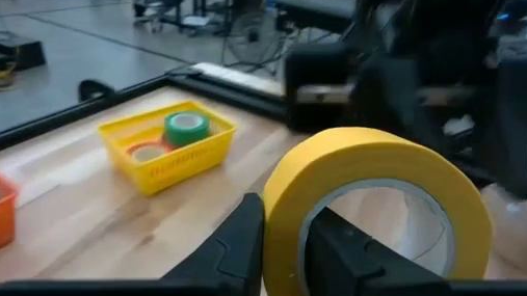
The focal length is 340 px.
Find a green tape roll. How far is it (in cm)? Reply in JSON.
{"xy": [186, 124], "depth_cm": 46.0}
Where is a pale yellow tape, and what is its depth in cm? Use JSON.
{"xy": [347, 155], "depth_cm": 8.5}
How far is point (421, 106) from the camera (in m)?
0.161
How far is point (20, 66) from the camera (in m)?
2.836
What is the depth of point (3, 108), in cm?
230.2
